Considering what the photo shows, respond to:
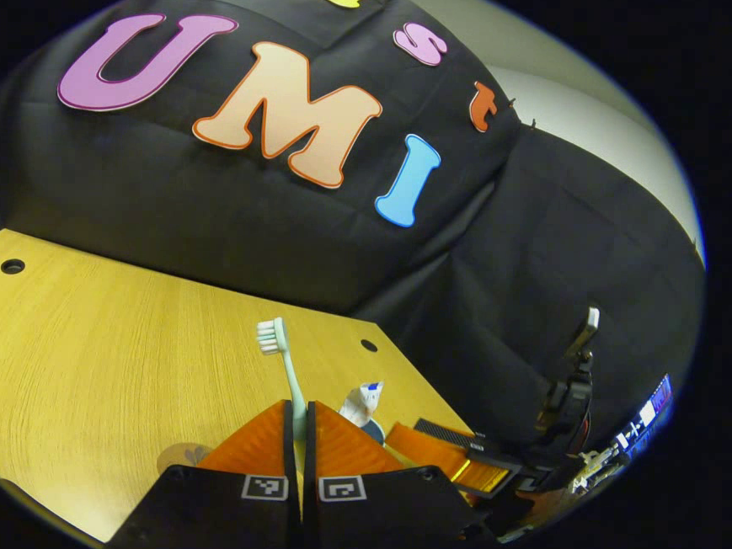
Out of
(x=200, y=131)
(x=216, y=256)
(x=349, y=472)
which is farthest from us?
(x=216, y=256)

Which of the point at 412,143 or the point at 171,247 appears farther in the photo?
the point at 412,143

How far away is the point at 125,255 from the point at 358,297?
64.3 cm

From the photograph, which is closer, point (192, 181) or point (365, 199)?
point (192, 181)

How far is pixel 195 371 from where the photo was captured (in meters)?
0.293

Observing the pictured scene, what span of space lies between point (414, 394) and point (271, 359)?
1.082 ft

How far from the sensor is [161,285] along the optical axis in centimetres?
42.2

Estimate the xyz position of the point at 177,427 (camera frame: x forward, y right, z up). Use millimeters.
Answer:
(192, -192, -189)

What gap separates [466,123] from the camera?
70.9cm

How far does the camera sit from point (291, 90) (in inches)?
15.63

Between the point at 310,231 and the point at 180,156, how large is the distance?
1.124ft

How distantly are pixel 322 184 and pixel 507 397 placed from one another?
34.90 inches

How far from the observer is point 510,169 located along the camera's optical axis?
0.874m

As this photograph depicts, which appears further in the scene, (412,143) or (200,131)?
(412,143)

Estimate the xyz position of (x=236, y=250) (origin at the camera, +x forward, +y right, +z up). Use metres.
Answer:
(0.531, -0.276, 0.063)

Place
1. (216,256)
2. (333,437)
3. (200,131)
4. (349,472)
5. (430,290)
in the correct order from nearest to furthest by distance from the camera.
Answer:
(349,472), (333,437), (200,131), (216,256), (430,290)

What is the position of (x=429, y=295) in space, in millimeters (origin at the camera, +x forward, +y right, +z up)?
(983, 237, -86)

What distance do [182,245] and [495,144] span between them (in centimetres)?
108.7

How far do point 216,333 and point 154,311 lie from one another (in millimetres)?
122

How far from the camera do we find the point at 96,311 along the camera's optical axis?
24.9 cm

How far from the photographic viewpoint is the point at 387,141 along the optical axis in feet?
1.928

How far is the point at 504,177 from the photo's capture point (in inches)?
35.00

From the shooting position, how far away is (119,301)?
305mm
